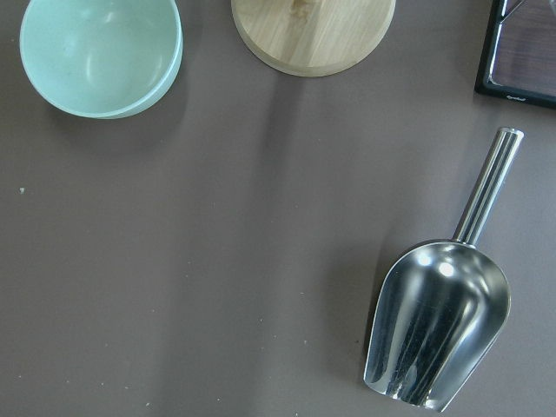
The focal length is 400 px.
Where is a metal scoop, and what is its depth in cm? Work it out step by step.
Location: (443, 307)
Opposite edges: (421, 244), (509, 299)
Apparent size = √((509 - 421)² + (299 - 244)²) = 104 px
True size ≈ 7.7 cm
Distance = focal length × true size / apparent size = 400 × 7.7 / 104 = 29.6 cm
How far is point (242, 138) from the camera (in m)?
0.37
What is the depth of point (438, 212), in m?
0.35
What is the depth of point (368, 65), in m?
0.36
